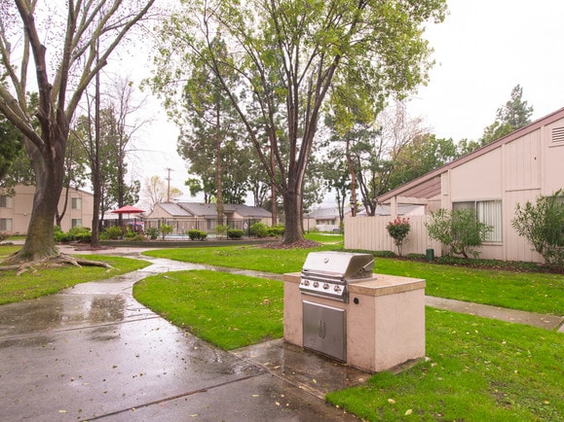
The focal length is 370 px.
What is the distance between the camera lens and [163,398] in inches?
121

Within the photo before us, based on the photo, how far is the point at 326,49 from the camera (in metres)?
14.2

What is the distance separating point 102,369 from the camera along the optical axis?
3.67m

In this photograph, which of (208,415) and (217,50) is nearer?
(208,415)

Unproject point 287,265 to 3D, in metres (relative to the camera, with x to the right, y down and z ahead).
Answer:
(0.17, 1.67, 11.33)

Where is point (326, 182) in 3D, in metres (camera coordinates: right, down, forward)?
(6.39, -4.12, 53.89)

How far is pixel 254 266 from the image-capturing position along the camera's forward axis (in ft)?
37.3

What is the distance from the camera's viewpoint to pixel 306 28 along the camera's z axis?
1487 cm

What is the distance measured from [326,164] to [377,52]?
30.6 meters

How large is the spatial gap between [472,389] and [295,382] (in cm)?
153

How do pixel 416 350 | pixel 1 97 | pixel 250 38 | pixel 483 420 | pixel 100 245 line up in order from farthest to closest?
pixel 100 245 → pixel 250 38 → pixel 1 97 → pixel 416 350 → pixel 483 420

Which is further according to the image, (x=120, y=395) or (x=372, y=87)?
(x=372, y=87)

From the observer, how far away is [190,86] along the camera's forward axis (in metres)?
17.8

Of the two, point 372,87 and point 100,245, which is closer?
point 372,87

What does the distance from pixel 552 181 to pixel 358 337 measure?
34.5 feet

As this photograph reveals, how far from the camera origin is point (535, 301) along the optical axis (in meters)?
6.85

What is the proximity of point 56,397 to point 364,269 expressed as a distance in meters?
3.04

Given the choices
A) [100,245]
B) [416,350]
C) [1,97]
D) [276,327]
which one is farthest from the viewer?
[100,245]

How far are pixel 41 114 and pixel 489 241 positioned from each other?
14412 mm

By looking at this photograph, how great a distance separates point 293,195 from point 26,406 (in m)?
16.5

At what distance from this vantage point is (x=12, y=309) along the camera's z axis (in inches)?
241

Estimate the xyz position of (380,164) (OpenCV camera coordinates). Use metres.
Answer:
(9.41, -4.44, 36.21)

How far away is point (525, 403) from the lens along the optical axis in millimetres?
3090
